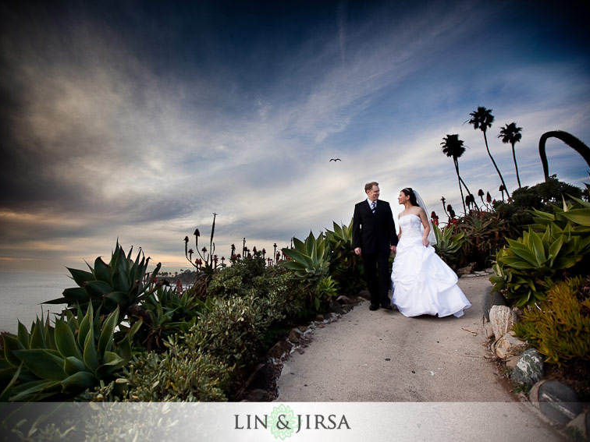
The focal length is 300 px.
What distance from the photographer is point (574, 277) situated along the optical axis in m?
2.88

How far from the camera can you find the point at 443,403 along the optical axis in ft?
9.05

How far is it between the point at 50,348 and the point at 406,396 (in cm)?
317

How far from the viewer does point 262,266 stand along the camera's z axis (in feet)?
17.2

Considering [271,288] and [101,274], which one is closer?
[101,274]

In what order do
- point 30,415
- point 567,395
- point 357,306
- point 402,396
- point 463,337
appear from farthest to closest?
point 357,306 → point 463,337 → point 402,396 → point 567,395 → point 30,415

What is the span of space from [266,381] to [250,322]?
0.63 metres

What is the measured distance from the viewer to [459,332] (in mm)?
4352

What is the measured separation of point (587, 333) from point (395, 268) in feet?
11.0

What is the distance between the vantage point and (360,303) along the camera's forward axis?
20.1ft

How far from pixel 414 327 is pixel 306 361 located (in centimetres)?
196

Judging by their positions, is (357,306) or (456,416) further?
(357,306)

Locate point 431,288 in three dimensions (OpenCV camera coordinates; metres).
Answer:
(2.29, 1.14, 5.07)

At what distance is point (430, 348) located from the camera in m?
3.96

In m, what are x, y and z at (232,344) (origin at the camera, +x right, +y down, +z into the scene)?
(-0.65, 1.27, 3.08)

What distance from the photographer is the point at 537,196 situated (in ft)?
31.2

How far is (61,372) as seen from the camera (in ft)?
7.19

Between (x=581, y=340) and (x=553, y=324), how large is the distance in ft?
0.81

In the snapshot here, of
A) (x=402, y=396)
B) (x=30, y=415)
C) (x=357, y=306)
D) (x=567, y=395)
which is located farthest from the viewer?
(x=357, y=306)

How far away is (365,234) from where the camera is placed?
18.7ft

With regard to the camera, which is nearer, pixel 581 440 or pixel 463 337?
pixel 581 440

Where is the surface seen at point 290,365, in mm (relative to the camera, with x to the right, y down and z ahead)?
(-56, 1790, 3727)

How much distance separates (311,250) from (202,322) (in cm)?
269
